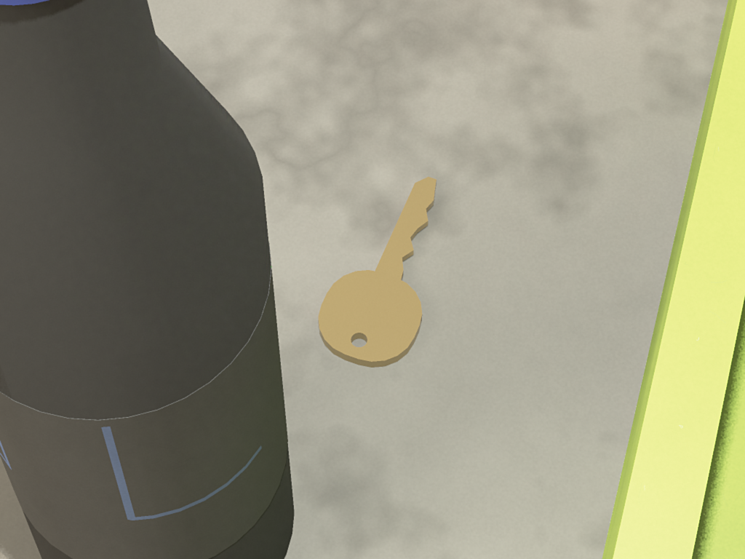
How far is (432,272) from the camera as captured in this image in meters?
0.49

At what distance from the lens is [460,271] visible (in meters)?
0.49

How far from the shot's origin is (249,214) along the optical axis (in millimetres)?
335

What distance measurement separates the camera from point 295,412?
475 millimetres

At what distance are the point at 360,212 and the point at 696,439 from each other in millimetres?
179

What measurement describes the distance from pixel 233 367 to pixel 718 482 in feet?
0.51

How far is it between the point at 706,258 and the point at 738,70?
1.67 inches

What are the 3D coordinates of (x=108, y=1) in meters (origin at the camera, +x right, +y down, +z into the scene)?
(-0.037, -0.039, 0.278)

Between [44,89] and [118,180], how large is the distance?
2.5 centimetres

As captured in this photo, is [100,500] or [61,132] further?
[100,500]

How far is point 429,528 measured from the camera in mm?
460

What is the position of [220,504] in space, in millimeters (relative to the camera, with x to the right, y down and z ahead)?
(-30, 45, 396)

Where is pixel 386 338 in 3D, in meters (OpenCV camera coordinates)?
(0.003, 0.014, 0.481)

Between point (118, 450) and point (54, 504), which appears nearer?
point (118, 450)

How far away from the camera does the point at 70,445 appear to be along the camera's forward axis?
0.36 meters

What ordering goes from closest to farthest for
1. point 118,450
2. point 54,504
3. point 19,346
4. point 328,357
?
point 19,346, point 118,450, point 54,504, point 328,357

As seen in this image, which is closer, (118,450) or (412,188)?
(118,450)

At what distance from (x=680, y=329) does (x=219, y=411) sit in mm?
85

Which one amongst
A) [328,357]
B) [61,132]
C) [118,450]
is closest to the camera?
[61,132]

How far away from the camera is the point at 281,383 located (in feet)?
1.32

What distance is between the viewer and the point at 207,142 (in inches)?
12.66

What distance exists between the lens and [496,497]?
46.4 cm

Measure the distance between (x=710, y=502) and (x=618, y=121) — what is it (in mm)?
109
